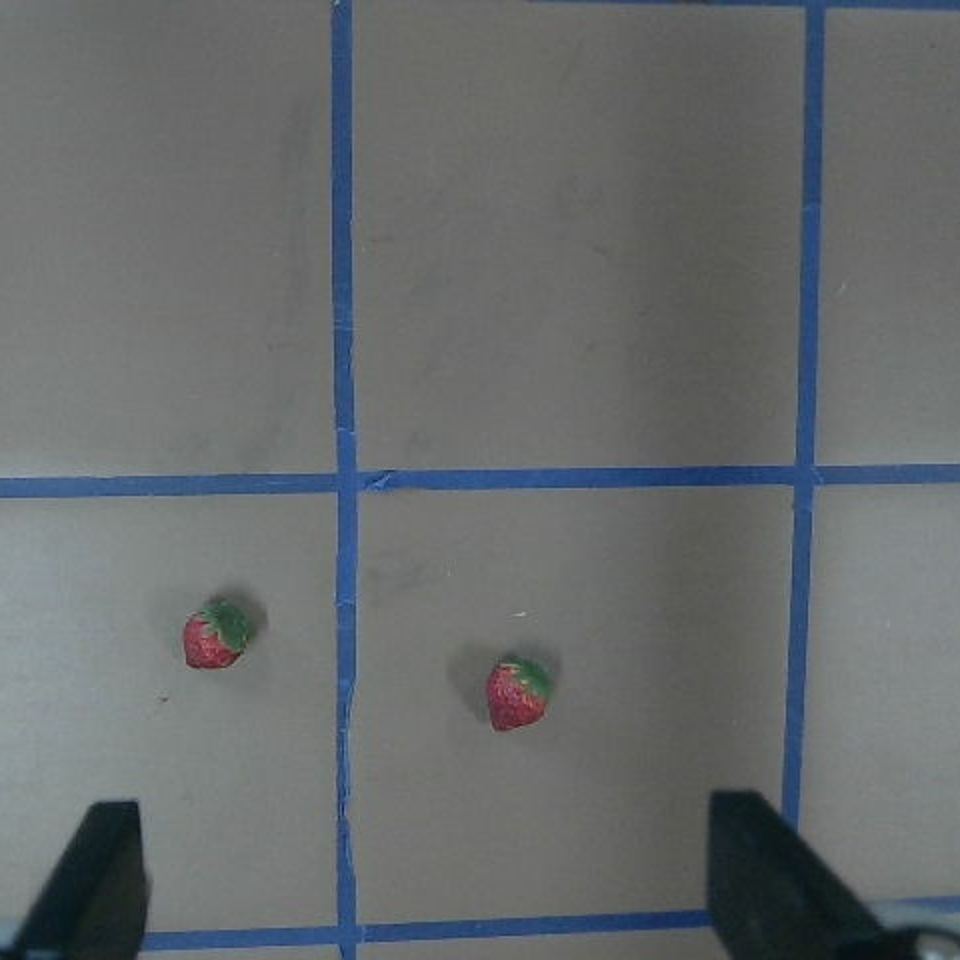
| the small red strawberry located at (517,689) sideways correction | 0.067 m to the right |
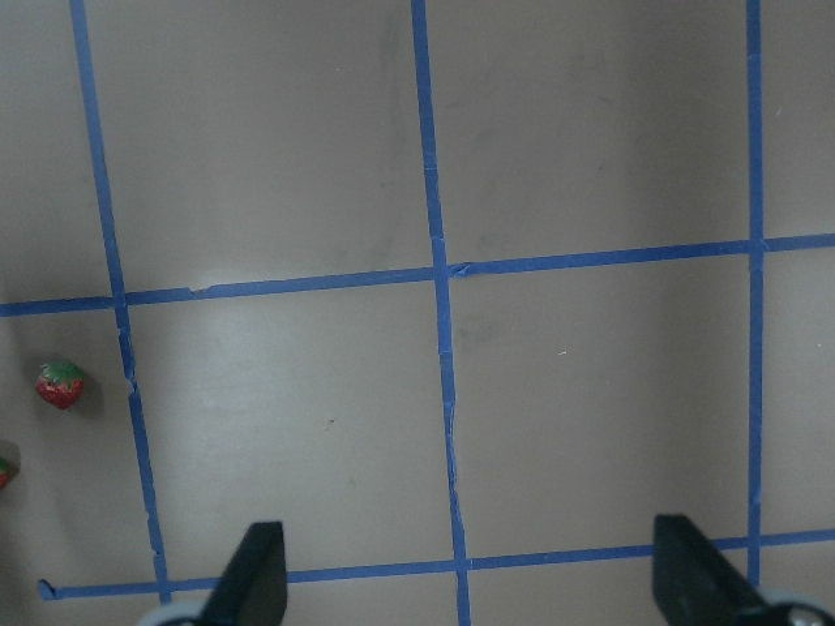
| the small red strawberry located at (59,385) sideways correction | 0.277 m to the left |
